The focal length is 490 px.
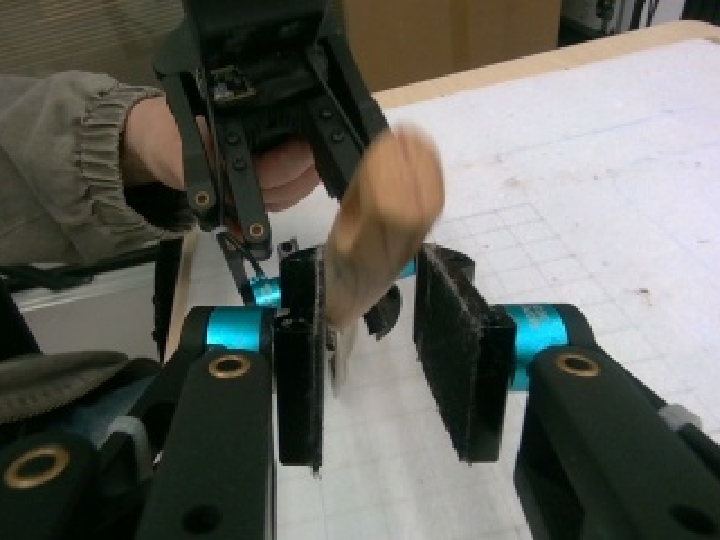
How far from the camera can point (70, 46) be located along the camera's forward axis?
2190mm

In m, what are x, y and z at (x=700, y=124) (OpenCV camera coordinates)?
(0.256, -0.110, 0.387)

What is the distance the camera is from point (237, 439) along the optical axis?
0.053 m

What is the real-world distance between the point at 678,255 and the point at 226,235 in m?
0.252

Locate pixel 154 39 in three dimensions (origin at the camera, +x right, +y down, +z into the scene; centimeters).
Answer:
(-98.4, -110.1, 225.0)

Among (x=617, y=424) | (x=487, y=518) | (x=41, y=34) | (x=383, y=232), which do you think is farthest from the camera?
(x=41, y=34)

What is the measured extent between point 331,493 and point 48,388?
0.282m

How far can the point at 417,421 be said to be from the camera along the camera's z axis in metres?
0.231

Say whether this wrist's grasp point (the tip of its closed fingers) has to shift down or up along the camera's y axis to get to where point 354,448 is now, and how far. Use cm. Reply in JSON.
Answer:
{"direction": "down", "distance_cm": 7.6}

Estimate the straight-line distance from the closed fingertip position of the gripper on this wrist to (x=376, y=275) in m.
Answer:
0.026

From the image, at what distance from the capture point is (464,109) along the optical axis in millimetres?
472

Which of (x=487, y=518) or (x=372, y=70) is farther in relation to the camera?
(x=372, y=70)

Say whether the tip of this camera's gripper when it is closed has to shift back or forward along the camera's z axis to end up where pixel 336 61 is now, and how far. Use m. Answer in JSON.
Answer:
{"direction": "forward", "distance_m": 0.080}

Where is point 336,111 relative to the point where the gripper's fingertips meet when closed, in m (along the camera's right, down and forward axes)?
(-0.009, -0.068, 0.076)

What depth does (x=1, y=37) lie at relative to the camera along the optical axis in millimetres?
2106

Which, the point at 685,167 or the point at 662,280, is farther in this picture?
the point at 685,167

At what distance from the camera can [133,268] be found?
57.25 inches

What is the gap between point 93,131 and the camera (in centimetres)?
27.9

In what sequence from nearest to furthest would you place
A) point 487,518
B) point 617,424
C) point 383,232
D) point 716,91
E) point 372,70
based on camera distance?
point 617,424 → point 383,232 → point 487,518 → point 716,91 → point 372,70

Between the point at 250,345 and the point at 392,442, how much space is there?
16.5 centimetres

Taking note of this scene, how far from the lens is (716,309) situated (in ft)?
0.841

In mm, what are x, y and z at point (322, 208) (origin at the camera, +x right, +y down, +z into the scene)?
(-30, -48, 381)

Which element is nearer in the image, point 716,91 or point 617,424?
point 617,424

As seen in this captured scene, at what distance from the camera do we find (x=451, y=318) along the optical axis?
0.271 feet

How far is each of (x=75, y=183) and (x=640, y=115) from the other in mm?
428

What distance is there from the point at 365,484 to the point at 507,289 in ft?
0.453
